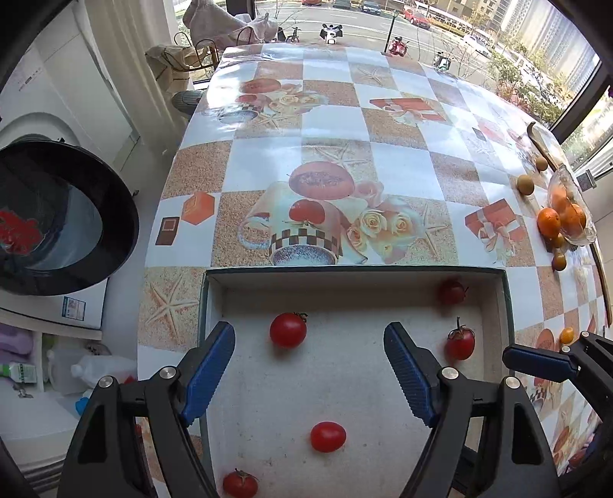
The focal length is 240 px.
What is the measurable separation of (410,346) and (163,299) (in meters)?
0.16

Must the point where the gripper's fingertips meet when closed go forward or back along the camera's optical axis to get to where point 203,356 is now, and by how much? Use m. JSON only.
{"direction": "back", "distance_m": 0.050}

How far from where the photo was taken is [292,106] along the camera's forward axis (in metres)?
0.22

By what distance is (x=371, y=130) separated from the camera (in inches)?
8.27

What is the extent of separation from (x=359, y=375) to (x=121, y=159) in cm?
131.5

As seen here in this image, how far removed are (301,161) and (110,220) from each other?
0.41m

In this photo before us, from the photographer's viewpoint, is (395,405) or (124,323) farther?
(124,323)

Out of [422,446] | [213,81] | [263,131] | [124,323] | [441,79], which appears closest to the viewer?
[422,446]

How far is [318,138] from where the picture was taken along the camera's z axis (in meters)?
0.20

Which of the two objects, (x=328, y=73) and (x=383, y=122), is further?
(x=328, y=73)

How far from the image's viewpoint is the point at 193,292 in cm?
15.5

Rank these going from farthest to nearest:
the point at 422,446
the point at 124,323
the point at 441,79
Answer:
the point at 124,323
the point at 441,79
the point at 422,446

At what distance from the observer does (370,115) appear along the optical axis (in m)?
0.22

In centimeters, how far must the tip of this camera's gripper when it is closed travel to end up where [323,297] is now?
2.7

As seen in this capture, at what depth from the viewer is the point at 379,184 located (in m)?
0.19

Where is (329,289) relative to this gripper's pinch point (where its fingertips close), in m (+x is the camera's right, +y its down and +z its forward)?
(0.014, -0.017, 0.020)

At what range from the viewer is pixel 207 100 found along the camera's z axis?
0.22 meters

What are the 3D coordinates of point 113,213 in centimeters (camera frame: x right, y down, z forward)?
(-37.1, -9.2, 33.0)

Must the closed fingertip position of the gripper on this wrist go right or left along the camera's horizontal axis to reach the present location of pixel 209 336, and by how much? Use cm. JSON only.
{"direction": "left", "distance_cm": 4.4}

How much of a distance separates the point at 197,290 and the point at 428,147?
0.849 ft

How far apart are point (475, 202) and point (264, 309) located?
22.1 centimetres

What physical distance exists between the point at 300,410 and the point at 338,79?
35.4 cm

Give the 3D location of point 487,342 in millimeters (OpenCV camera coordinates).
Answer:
(145, 65, 143)

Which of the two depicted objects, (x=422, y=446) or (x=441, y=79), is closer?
(x=422, y=446)

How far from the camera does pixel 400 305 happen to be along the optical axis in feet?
0.51

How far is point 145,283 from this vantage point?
15.5 centimetres

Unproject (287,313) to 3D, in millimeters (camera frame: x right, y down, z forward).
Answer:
(-13, 31, 142)
